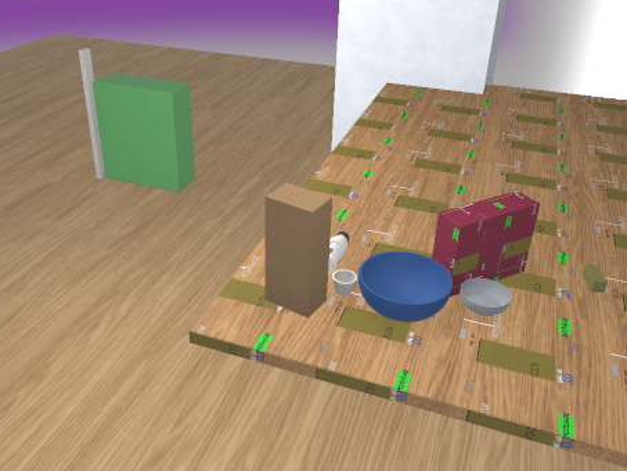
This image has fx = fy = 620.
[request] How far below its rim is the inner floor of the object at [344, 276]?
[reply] Approximately 3.0 centimetres.
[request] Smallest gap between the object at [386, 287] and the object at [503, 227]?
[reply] Approximately 2.0 centimetres.
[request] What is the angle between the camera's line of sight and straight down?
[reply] Approximately 59°.
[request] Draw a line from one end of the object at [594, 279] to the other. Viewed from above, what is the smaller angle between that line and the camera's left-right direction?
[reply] Approximately 87°.
